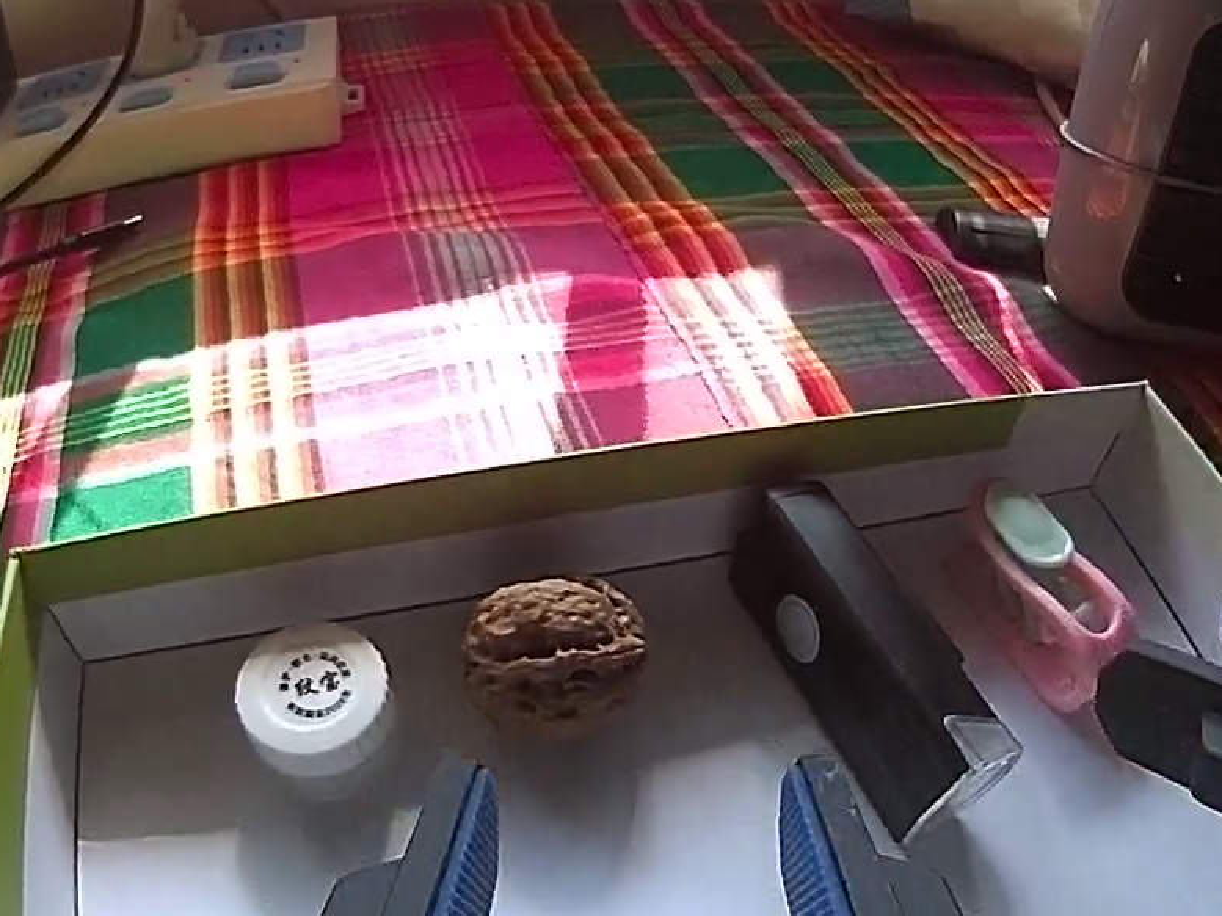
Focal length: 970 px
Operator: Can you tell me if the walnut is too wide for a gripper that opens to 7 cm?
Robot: nope
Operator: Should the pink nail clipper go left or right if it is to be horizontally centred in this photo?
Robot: left
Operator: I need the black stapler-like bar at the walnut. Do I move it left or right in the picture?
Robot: left
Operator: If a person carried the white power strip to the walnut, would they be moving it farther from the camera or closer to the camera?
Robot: closer
